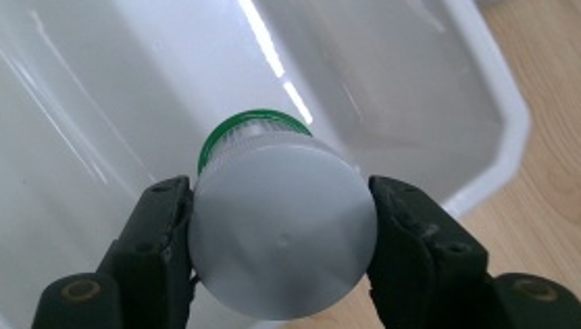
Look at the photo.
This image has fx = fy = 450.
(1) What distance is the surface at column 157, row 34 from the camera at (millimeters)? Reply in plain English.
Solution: Estimated at 249 mm.
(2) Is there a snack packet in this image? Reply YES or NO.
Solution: NO.
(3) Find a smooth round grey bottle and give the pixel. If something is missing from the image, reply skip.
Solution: column 282, row 242
